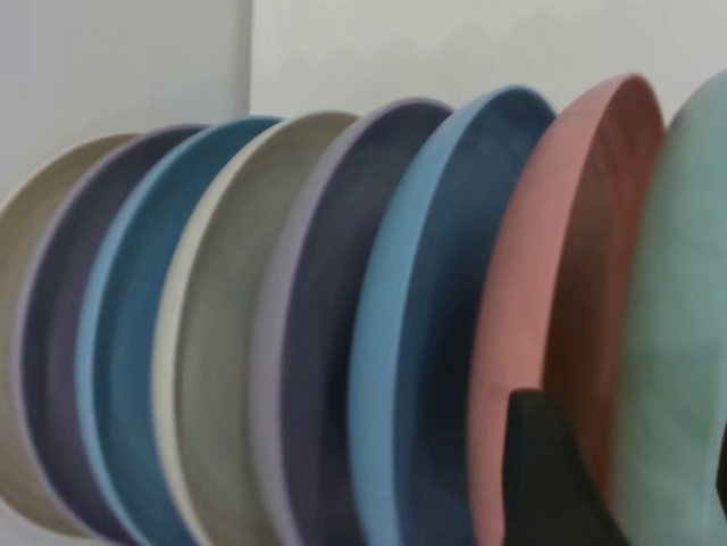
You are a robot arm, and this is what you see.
| measured depth of the point at (390, 449) | 6.5 in |
| depth of the point at (60, 137) | 13.6 in |
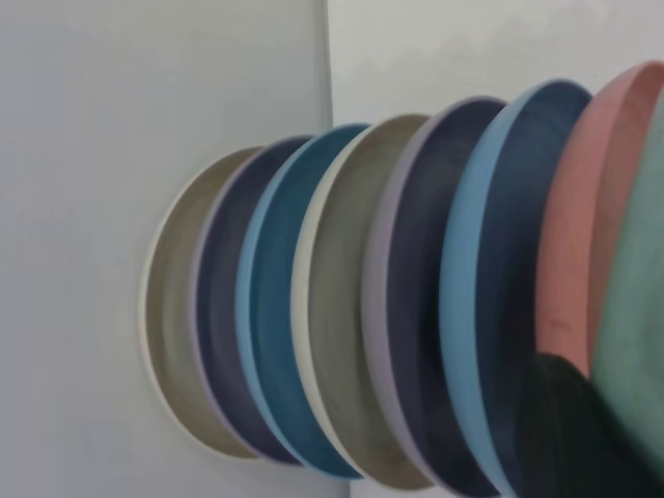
| measured depth of the point at (189, 389) | 13.6 in |
| depth of the point at (131, 40) | 14.6 in |
